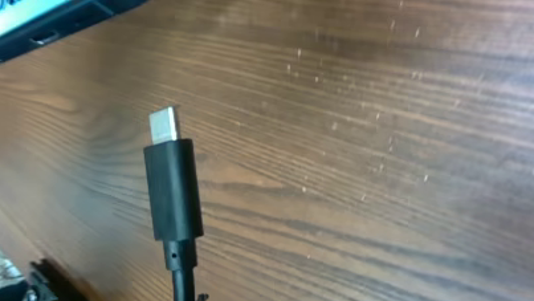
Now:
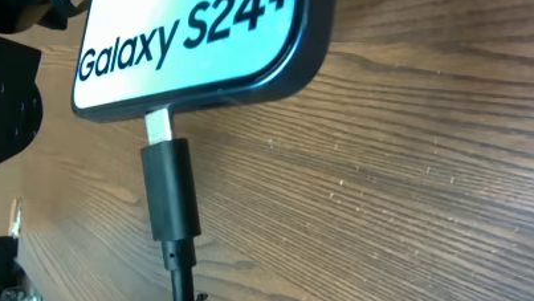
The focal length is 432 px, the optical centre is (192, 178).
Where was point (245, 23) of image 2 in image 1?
moved
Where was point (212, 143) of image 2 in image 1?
[156, 31]
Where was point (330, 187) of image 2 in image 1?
[288, 60]
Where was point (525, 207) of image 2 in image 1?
[492, 51]
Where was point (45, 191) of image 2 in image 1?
out of view
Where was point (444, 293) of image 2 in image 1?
[405, 154]
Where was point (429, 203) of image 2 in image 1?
[393, 61]
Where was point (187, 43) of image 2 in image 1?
moved
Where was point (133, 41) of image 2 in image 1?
moved
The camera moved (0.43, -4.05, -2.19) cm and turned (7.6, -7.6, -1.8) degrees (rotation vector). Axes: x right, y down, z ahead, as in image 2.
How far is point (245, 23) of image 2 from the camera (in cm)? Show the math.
Match in image 1: it moved, so can't triangulate
Depth ≈ 7.0 cm
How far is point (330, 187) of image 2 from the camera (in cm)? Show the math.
Match in image 1: (288, 60)
Lens distortion: small
Corrected for the turn = (288, 60) rotated by (-7.6, 7.6, 1.8) degrees = (350, 120)
Disparity in y = 120 − 187 = -67 px
Pixels from centre = 120 − 178 = -58 px
Depth = (focal length × move down − pixels from centre × move ahead) / disparity = (432 × (-4.05) − (-58) × (-2.19)) / (-67) = (-1749.6 − 127.02) / (-67) = -1876.62 / (-67) = 28.0 cm
